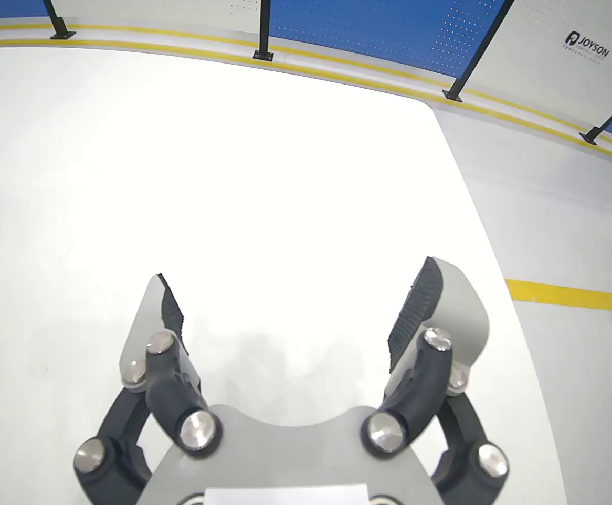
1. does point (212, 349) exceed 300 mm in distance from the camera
no
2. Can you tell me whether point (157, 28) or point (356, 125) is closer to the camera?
That would be point (356, 125).
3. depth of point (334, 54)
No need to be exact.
Its depth is about 1711 mm.
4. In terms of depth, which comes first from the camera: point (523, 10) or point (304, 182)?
Point (304, 182) sits closer.
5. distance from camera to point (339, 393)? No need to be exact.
167 mm, roughly.
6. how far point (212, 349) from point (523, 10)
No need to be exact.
I get 2551 mm.
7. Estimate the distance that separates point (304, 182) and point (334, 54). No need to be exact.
roughly 1949 mm
